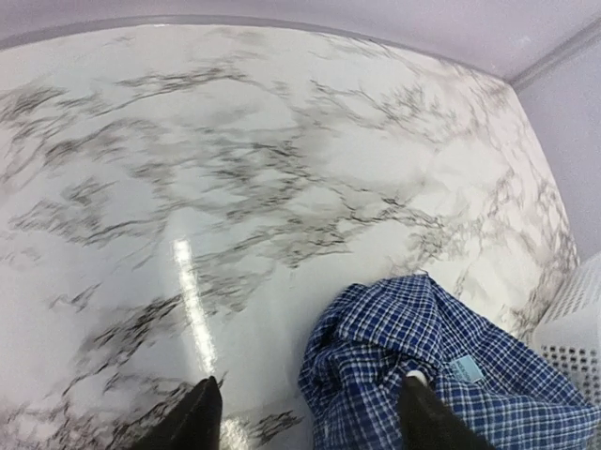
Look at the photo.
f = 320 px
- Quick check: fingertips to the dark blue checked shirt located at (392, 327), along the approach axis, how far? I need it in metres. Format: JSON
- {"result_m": 0.077}
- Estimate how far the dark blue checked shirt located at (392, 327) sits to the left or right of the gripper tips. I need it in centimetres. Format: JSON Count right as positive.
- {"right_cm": 5.1}
